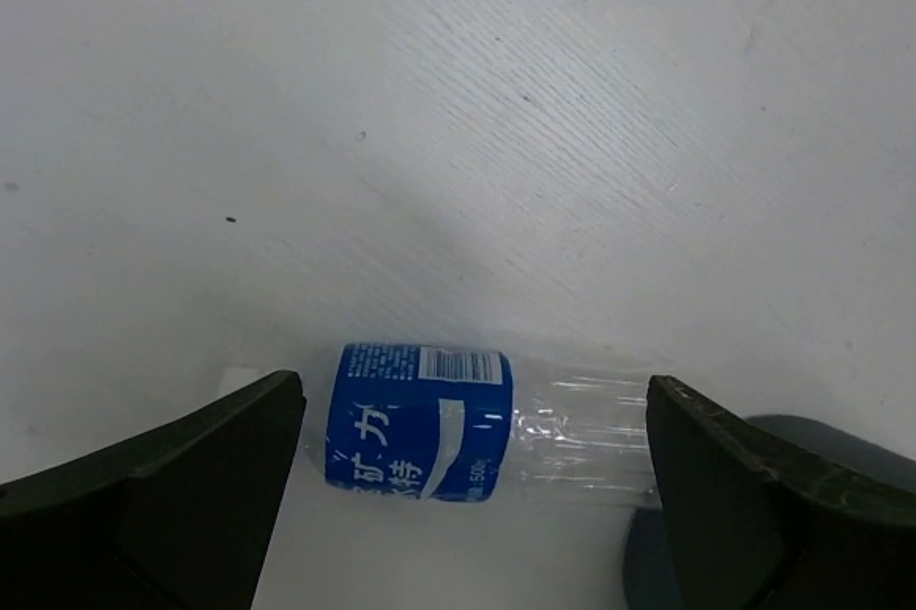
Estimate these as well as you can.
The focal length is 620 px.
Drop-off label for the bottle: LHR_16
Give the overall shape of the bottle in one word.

Cylindrical

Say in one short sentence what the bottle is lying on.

The bottle is lying on a white surface.

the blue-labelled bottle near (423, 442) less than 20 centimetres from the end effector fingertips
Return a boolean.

true

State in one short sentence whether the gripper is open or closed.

The gripper is open.

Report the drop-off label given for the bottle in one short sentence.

The drop-off label for the bottle is LHR_16.

